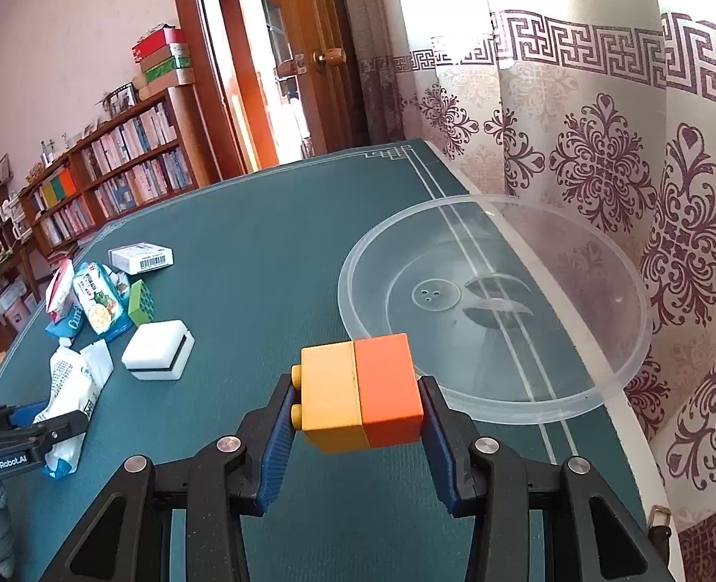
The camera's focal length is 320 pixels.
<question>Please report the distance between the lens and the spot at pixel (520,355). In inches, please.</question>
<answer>~7.3 inches</answer>
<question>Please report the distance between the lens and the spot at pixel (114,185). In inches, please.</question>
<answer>~52.9 inches</answer>
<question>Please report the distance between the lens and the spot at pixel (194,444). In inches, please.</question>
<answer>~6.8 inches</answer>
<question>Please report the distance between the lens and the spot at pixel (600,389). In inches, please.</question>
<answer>~4.7 inches</answer>
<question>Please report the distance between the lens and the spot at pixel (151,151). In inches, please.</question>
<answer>~49.0 inches</answer>
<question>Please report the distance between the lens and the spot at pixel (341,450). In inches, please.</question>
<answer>~4.0 inches</answer>
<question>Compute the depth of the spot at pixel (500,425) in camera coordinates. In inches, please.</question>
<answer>~6.0 inches</answer>
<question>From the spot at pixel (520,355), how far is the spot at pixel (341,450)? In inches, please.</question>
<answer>~5.4 inches</answer>
